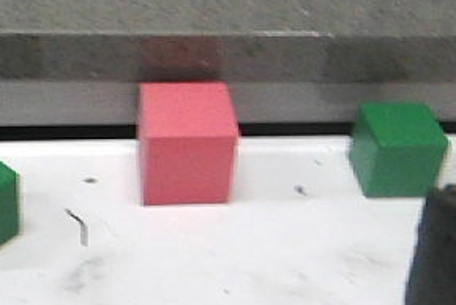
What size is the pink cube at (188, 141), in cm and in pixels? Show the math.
Actual size ≈ 8.1 cm
Endpoints: (188, 82), (188, 203)
Size in the image = 203 − 82 = 121 px
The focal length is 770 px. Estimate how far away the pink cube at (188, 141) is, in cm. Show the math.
Depth = focal length × actual size ÷ size in the image = 770 × 8.1 ÷ 121 = 51.5 cm
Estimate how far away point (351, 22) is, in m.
0.553
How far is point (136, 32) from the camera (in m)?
0.529
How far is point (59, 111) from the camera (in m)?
0.562
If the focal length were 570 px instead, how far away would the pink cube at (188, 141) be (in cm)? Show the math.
Depth = focal length × actual size ÷ size in the image = 570 × 8.1 ÷ 121 = 38.2 cm
